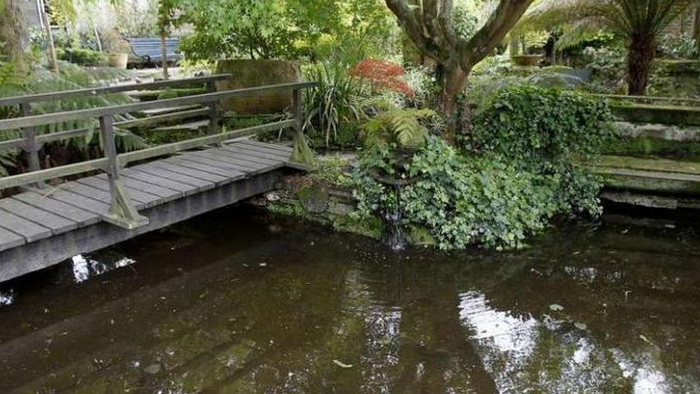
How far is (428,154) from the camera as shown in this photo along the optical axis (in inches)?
214

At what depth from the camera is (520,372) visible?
140 inches

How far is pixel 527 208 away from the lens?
18.7ft

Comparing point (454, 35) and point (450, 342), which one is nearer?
point (450, 342)

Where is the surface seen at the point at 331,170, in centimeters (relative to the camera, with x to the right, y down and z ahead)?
(-20, -29, 600)

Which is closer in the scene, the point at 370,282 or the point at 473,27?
the point at 370,282

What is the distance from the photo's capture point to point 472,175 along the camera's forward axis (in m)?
5.60

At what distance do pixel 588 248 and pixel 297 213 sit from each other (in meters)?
3.12

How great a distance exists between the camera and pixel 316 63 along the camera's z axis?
8.22 meters

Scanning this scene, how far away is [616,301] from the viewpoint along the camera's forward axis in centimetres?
440

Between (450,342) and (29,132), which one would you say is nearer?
(450,342)

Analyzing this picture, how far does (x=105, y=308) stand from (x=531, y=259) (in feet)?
12.5

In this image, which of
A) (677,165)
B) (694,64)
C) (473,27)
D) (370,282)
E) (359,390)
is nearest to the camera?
(359,390)

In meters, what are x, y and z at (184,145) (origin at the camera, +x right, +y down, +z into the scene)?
(-1.63, -0.51, 5.30)

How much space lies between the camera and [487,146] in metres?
6.21

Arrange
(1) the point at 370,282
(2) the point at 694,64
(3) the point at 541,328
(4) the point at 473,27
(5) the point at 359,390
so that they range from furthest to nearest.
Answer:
(4) the point at 473,27 → (2) the point at 694,64 → (1) the point at 370,282 → (3) the point at 541,328 → (5) the point at 359,390

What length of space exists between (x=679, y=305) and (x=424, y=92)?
4.59 m

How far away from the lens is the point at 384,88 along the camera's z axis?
721 centimetres

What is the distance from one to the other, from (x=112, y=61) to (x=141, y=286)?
12.3 metres

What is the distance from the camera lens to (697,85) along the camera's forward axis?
8.41m

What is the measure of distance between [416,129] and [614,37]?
305 inches

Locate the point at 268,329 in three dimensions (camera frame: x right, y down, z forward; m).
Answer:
(-0.61, 1.00, 4.11)

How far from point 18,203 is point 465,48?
4.76 meters
